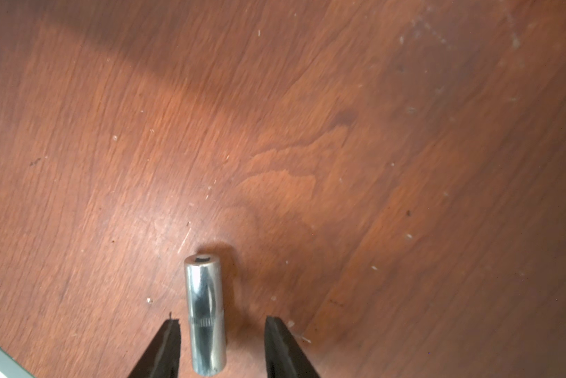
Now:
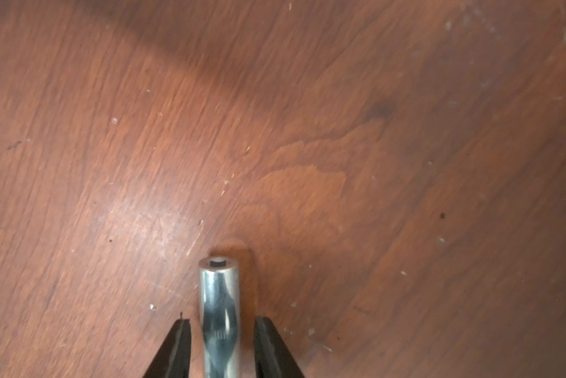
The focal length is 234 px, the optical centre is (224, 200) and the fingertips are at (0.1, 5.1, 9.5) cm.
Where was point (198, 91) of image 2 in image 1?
[183, 109]
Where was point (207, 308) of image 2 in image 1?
[192, 299]
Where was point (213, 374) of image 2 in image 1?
[200, 359]
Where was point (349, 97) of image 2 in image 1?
[314, 109]
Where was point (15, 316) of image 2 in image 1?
[35, 308]
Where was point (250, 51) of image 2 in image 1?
[226, 73]
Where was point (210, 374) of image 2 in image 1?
[197, 360]
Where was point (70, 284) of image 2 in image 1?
[80, 280]
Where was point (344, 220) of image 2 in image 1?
[315, 219]
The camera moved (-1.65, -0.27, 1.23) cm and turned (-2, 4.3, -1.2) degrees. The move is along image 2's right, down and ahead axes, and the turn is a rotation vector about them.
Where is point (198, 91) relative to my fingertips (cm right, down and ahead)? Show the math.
In image 1: (183, 109)
Lens distortion: small
Corrected for the turn = (183, 109) rotated by (2, -4.3, 1.2) degrees = (166, 97)
Disparity in x = 166 - 198 = -32 px
Pixels from centre = 166 - 224 = -58 px
Depth = (focal length * move right - pixels from centre * move ahead) / disparity = (234 * (-1.65) - (-58) * 1.23) / (-32) = (-386.1 - (-71.34)) / (-32) = -314.76 / (-32) = 9.8 cm
Right of the camera ≈ -1.1 cm
Down from the camera ≈ -4.3 cm
From the fingertips = (right, down, depth) - fingertips = (-1.1, -4.3, 9.8) - (0.1, 5.1, 9.5) = (-1.2, -9.4, 0.3) cm
Would closing now pinch that exact spot? no
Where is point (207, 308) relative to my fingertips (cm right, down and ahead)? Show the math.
In image 1: (192, 299)
Lens distortion: small
Corrected for the turn = (192, 299) rotated by (2, -4.3, 1.2) degrees = (172, 290)
Disparity in x = 172 - 207 = -35 px
Pixels from centre = 172 - 224 = -52 px
Depth = (focal length * move right - pixels from centre * move ahead) / disparity = (234 * (-1.65) - (-52) * 1.23) / (-35) = (-386.1 - (-63.96)) / (-35) = -322.14 / (-35) = 9.2 cm
Right of the camera ≈ -0.7 cm
Down from the camera ≈ 4.0 cm
From the fingertips = (right, down, depth) - fingertips = (-0.7, 4.0, 9.2) - (0.1, 5.1, 9.5) = (-0.8, -1.1, -0.3) cm
Would closing now pinch that exact spot? maybe
